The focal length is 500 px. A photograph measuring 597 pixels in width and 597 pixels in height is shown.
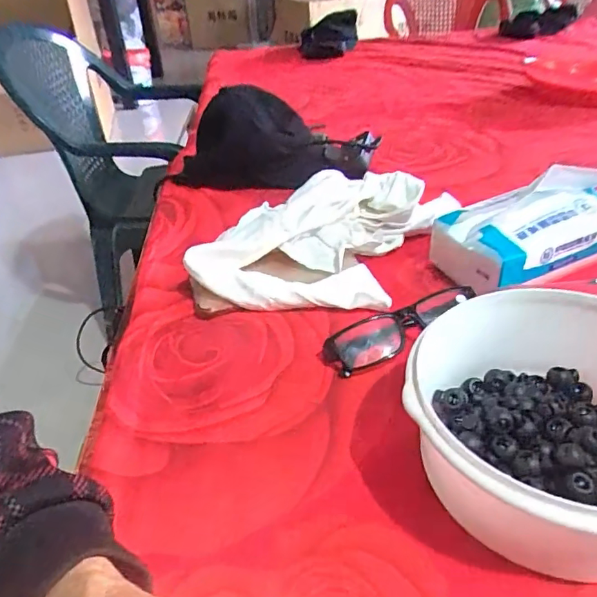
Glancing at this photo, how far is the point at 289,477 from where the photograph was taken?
1.055 ft

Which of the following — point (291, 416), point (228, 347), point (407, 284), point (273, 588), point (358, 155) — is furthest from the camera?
point (358, 155)

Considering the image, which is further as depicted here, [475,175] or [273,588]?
[475,175]

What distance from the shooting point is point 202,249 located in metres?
0.48

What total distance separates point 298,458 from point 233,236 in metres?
0.24

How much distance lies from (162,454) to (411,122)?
736 millimetres

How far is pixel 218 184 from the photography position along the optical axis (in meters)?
0.72

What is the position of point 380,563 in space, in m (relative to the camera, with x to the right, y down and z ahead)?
(0.044, 0.144, 0.272)

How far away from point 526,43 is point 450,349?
1558mm

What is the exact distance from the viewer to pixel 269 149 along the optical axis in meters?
0.69

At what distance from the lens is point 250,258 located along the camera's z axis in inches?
19.50

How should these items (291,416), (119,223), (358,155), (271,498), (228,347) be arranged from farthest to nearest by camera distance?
(119,223), (358,155), (228,347), (291,416), (271,498)

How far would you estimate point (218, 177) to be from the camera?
726mm

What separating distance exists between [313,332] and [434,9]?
2.05 meters

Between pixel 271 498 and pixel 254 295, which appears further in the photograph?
pixel 254 295

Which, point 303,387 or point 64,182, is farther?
point 64,182

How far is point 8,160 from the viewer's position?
2.33m

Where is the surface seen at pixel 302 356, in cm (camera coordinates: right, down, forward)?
(0.3, 4.8, 41.2)

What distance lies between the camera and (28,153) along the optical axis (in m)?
2.35

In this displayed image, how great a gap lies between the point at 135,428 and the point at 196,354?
82mm

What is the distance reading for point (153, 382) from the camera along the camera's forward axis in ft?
1.29

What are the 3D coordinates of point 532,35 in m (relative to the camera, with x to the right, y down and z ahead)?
(0.713, -0.804, 1.535)

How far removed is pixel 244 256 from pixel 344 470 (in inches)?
9.41
